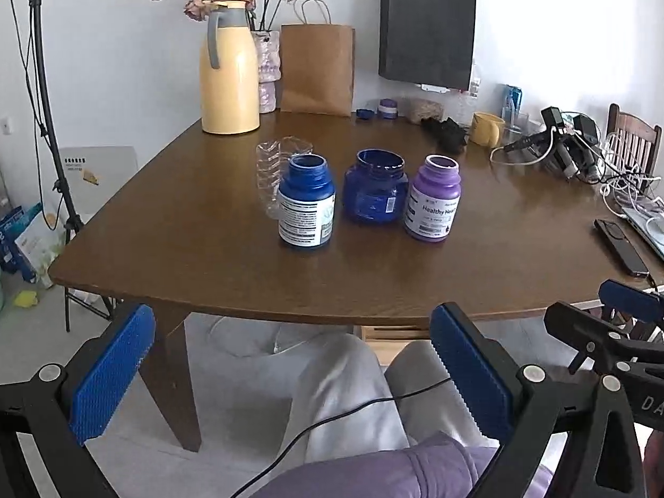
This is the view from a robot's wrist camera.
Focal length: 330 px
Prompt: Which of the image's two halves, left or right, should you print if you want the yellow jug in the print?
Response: left

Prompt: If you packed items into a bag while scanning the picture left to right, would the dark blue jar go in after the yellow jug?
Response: yes

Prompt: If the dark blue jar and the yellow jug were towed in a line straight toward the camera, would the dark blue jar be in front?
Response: yes

